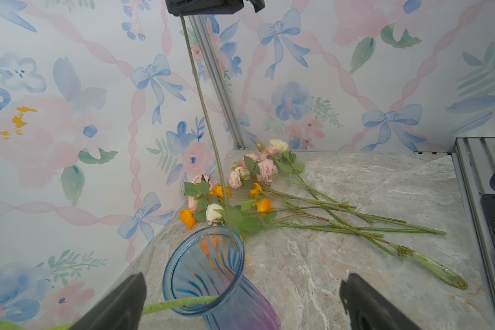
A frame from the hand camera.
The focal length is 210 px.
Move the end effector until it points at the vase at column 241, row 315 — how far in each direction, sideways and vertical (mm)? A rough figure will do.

left: 1, down: 186

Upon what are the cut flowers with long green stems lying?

On a stone-patterned surface.

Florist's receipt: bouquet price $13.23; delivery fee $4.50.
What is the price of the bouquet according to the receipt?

The price of the bouquet is $13.23.

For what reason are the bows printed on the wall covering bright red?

They are not red; they are blue.

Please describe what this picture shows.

A ribbed blue and purple glass vase stands near pink, orange and white flowers on a stone-patterned surface, with floral-patterned walls behind and dark gripper parts at the edges of the view.

